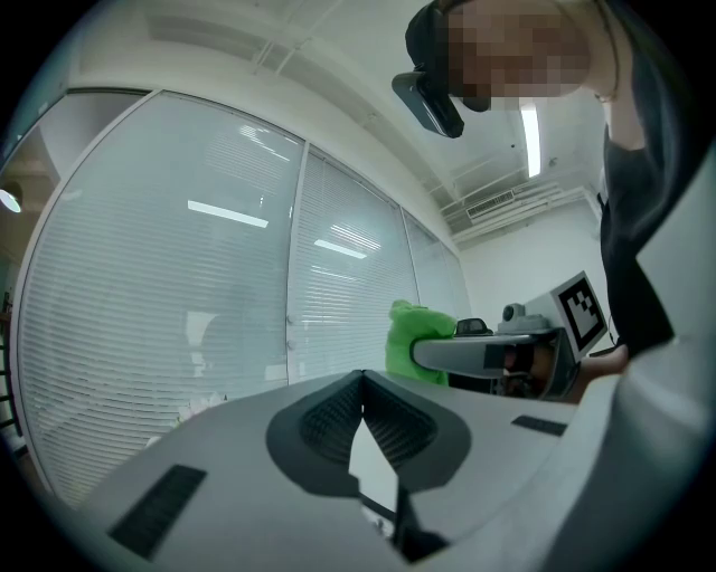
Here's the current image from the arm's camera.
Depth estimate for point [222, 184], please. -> 50.6 centimeters.
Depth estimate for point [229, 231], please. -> 51.4 centimeters.
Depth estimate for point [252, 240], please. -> 56.8 centimeters.
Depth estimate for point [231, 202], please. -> 52.7 centimeters.
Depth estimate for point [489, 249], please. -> 245.2 centimeters.
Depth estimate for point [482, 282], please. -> 245.0 centimeters.
